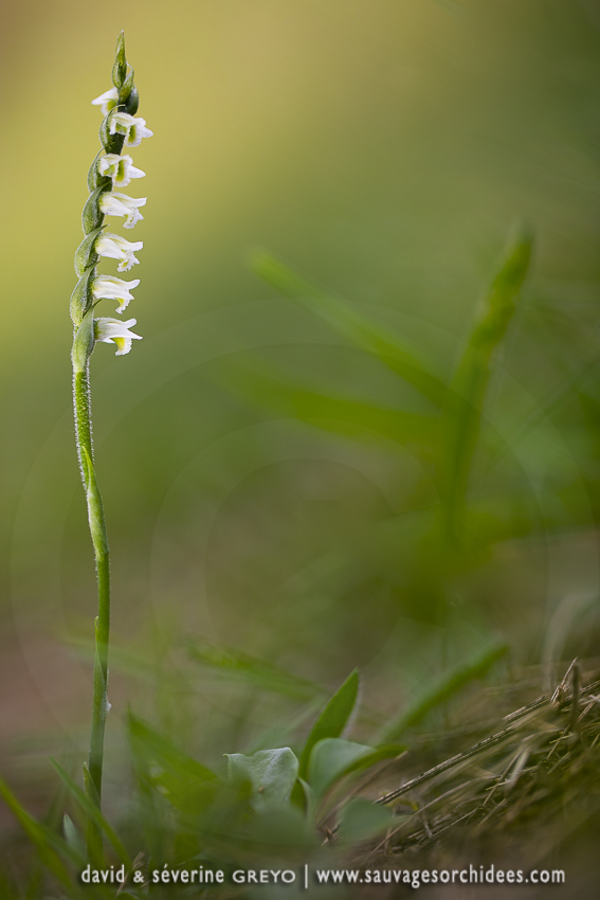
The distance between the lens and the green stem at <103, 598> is 0.13 m.
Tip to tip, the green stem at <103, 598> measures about 0.09 m.
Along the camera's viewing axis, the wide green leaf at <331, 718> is 0.13 m out.
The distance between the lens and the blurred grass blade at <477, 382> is 0.16 m.
